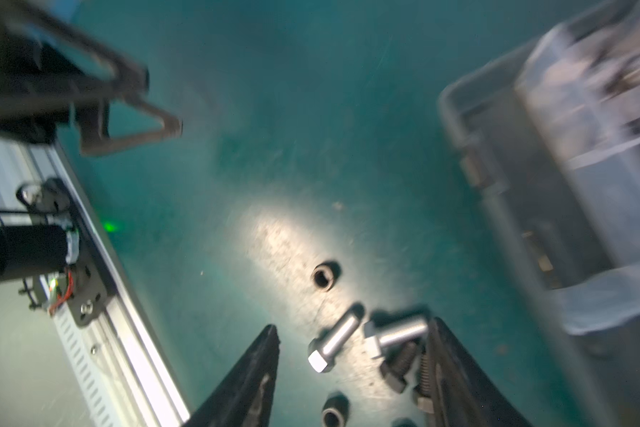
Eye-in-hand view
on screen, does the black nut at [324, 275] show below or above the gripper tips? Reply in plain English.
In the image, the black nut at [324, 275] is above the gripper tips.
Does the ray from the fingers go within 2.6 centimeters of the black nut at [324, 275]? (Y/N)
N
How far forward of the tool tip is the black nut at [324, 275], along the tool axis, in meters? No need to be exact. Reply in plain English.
Only counting the approach direction, the black nut at [324, 275] is forward of the fingertip plane by 0.11 meters.
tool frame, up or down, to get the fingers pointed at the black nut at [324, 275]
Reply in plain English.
In the gripper's own frame, the vertical direction toward the black nut at [324, 275] is down.
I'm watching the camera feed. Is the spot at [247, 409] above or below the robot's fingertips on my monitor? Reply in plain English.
In the picture, the spot at [247, 409] is below the robot's fingertips.
